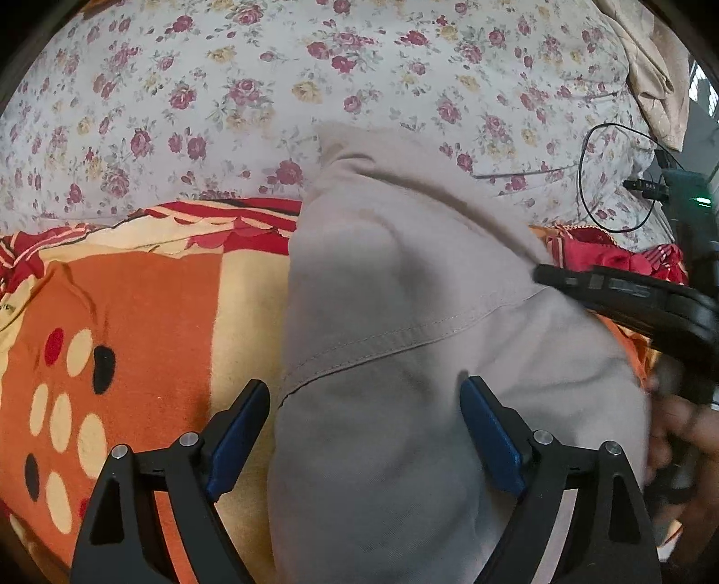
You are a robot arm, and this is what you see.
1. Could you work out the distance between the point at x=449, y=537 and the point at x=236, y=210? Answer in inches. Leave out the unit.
10.4
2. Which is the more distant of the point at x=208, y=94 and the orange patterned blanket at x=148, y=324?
point at x=208, y=94
